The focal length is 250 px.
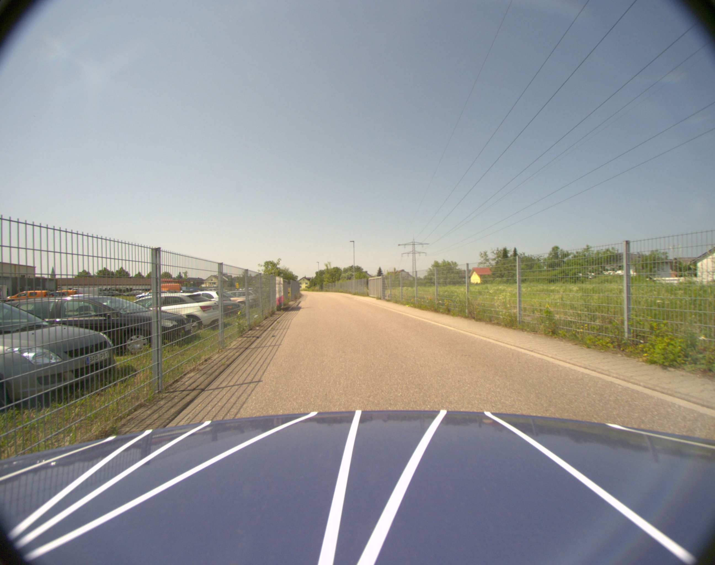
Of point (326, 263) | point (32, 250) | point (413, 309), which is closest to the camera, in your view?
point (32, 250)

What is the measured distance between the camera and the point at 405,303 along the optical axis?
15.9 m

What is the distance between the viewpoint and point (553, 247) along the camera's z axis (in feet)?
170

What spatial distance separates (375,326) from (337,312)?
5.73 meters

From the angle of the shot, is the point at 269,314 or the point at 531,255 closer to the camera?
the point at 269,314

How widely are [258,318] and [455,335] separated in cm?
732

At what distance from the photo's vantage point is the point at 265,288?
11856mm

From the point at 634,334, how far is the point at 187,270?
838cm

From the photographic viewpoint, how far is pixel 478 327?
8380 mm

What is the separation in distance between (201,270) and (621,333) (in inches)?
342

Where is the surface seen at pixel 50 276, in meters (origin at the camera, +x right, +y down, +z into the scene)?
(-2.72, -0.07, 2.21)

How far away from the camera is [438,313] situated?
37.7 ft

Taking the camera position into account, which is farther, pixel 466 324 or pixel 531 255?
pixel 531 255

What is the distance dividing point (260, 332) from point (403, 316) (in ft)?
20.4

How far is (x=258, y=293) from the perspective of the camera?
10338 mm

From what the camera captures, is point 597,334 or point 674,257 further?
point 597,334

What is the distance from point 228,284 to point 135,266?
356 cm

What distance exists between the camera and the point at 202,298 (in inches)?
199

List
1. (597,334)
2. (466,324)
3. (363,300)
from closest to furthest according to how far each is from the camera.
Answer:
(597,334)
(466,324)
(363,300)

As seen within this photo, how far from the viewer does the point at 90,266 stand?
8.58ft

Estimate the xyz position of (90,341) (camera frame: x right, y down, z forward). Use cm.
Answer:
(-274, 57, 256)

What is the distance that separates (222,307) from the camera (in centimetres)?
618

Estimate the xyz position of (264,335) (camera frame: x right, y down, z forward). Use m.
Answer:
(-3.19, 1.71, 8.48)
